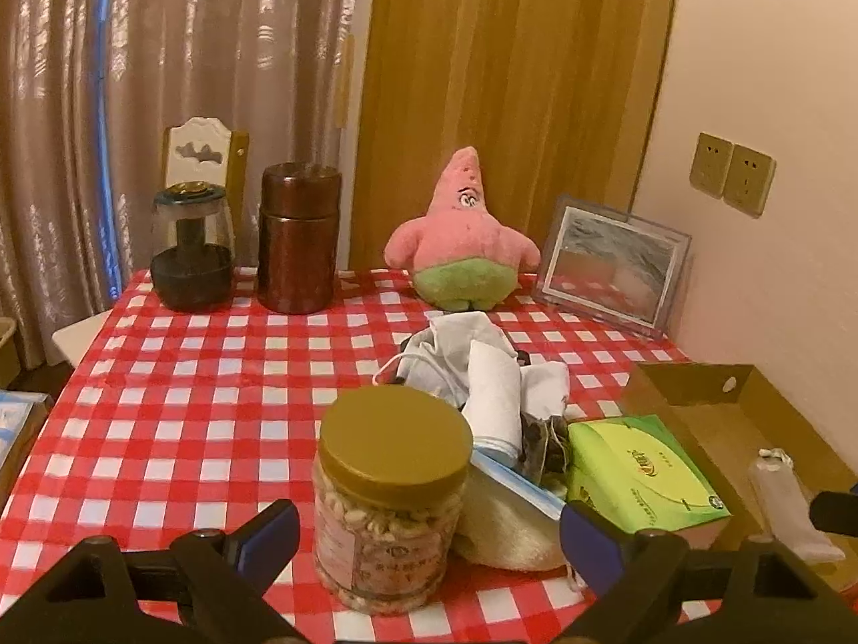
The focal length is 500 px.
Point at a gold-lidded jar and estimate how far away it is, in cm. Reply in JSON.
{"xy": [393, 447], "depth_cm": 28.6}
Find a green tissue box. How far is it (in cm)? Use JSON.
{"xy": [630, 471], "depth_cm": 35.8}
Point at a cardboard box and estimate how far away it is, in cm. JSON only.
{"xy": [723, 414], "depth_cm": 58.0}
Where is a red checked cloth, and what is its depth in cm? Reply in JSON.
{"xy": [182, 423], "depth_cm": 45.8}
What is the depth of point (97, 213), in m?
1.33
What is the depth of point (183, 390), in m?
0.50
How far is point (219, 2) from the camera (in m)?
1.06
